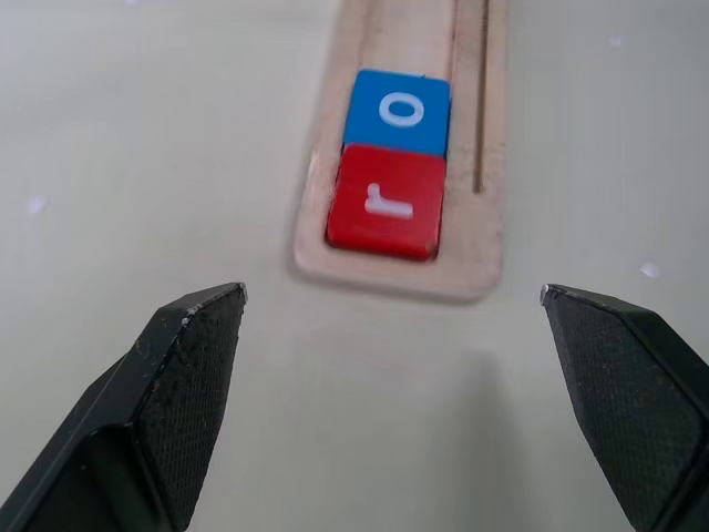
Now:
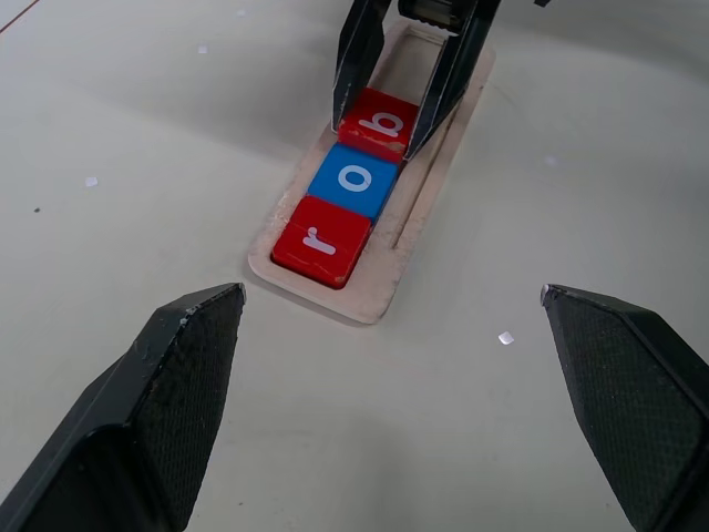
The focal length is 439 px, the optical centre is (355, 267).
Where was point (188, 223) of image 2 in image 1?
[192, 223]
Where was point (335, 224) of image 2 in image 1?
[399, 174]
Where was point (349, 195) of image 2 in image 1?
[402, 133]
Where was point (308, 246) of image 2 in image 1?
[375, 211]
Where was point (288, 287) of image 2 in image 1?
[361, 276]
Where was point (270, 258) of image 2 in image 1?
[327, 243]
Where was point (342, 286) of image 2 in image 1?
[435, 255]
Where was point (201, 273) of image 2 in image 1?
hidden
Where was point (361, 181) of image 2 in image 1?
[411, 111]
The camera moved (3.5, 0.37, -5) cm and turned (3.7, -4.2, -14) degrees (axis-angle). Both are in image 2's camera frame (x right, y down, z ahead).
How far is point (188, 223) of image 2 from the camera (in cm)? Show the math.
In image 1: (192, 223)
Lens distortion: small
Without the rotation = (192, 223) rotated by (-3.7, 4.2, 14) degrees = (240, 219)
Disparity in x = 240 − 188 = 52 px
Pixels from centre = 240 − 355 = -115 px
Depth = (focal length × move right − pixels from centre × move ahead) ÷ disparity = (439 × 3.5 − (-115) × (-5)) ÷ 52 = (1536.5 − 575) ÷ 52 = 961.5 ÷ 52 = 18.5 cm
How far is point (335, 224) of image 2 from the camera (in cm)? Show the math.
In image 1: (399, 174)
Lens distortion: small
Without the rotation = (399, 174) rotated by (-3.7, 4.2, 14) degrees = (449, 219)
Disparity in x = 449 − 335 = 114 px
Pixels from centre = 449 − 355 = 94 px
Depth = (focal length × move right − pixels from centre × move ahead) ÷ disparity = (439 × 3.5 − 94 × (-5)) ÷ 114 = (1536.5 − (-470)) ÷ 114 = 2006.5 ÷ 114 = 17.6 cm
